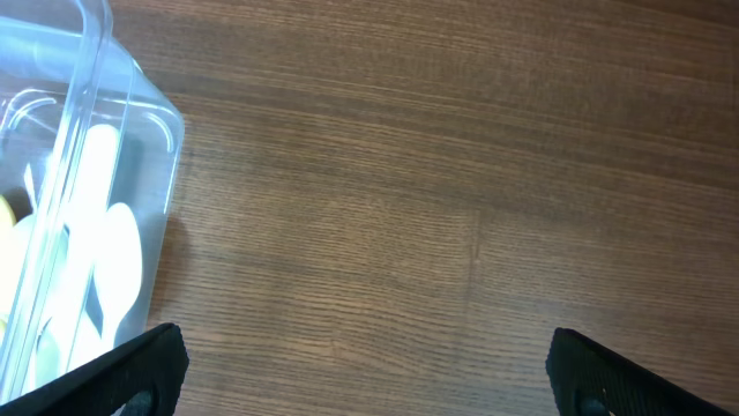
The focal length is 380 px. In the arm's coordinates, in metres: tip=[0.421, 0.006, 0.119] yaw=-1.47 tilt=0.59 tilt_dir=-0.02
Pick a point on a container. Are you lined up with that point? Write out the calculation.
Container: at (113, 123)
Going straight down, the gripper lands at: (348, 299)
Error right in the image: about -0.144 m
Error up in the image: about 0.103 m
Image right, in the arm's axes = (cos(yaw), sin(yaw)) = (cos(-1.47), sin(-1.47)) = (0.101, -0.995)
Image up, in the arm's axes = (-sin(yaw), cos(yaw)) = (0.995, 0.101)
Move = error right * image right + error up * image up = -0.144 * (0.101, -0.995) + 0.103 * (0.995, 0.101) = (0.088, 0.154) m
New position = tip + move = (0.421, 0.006) + (0.088, 0.154) = (0.509, 0.160) m
Distance to move = sqrt(0.088^2 + 0.154^2) = 0.177 m
Lined up (within 0.02 m)? 0.177 >= 0.02, so no
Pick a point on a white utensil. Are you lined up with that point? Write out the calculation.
White utensil: at (119, 254)
Going straight down, the gripper lands at: (348, 299)
Error right in the image: about -0.123 m
Error up in the image: about 0.024 m
Image right, in the arm's axes = (cos(yaw), sin(yaw)) = (cos(-1.47), sin(-1.47)) = (0.101, -0.995)
Image up, in the arm's axes = (-sin(yaw), cos(yaw)) = (0.995, 0.101)
Move = error right * image right + error up * image up = -0.123 * (0.101, -0.995) + 0.024 * (0.995, 0.101) = (0.011, 0.125) m
New position = tip + move = (0.421, 0.006) + (0.011, 0.125) = (0.432, 0.131) m
Distance to move = sqrt(0.011^2 + 0.125^2) = 0.125 m
Lined up (within 0.02 m)? 0.125 >= 0.02, so no
